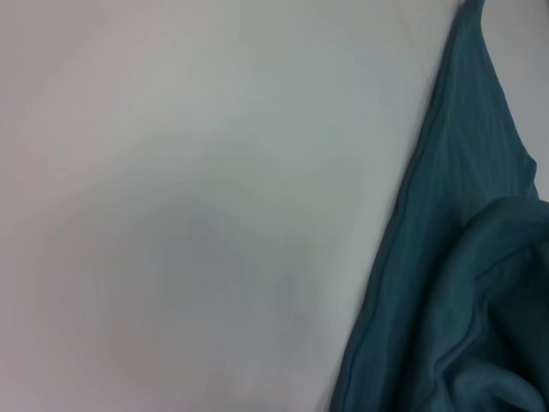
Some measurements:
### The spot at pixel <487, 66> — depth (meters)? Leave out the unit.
0.444

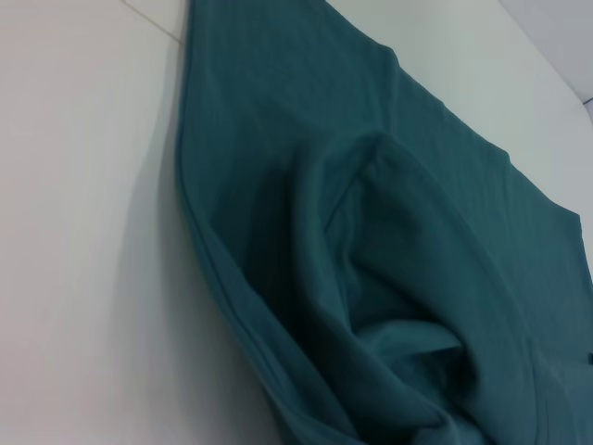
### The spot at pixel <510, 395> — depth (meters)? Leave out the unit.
0.318

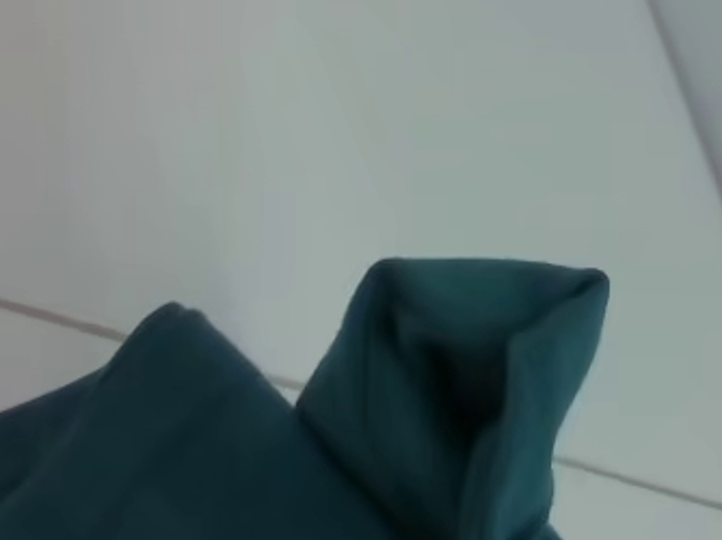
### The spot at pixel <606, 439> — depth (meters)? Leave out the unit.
0.633

